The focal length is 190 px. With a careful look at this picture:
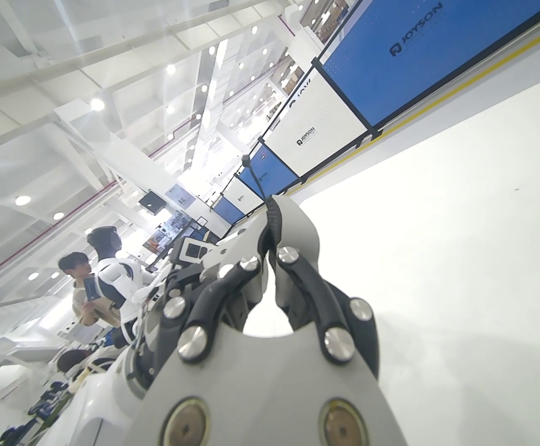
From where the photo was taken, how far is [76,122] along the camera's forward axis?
99.01 inches

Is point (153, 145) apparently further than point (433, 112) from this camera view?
Yes

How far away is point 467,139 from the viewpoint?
32.3 cm

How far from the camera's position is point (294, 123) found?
2.303 meters

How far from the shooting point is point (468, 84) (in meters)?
1.383

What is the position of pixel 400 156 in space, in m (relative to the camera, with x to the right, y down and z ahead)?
(0.275, -0.124, 0.439)

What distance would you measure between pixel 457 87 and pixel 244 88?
17.337ft

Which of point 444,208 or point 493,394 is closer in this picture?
point 493,394

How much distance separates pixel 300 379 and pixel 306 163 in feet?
8.957

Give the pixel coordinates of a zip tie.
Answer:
(255, 180)

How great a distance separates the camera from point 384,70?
157.0 centimetres

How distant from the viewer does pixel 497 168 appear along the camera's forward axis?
25.2 cm

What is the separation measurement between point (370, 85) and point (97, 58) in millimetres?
3732

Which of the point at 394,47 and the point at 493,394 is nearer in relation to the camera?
the point at 493,394

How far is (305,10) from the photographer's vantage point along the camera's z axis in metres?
4.733

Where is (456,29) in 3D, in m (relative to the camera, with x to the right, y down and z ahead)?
(1.173, -1.213, 1.262)

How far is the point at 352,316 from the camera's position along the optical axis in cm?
6.8

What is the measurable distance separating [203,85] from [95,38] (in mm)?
2201
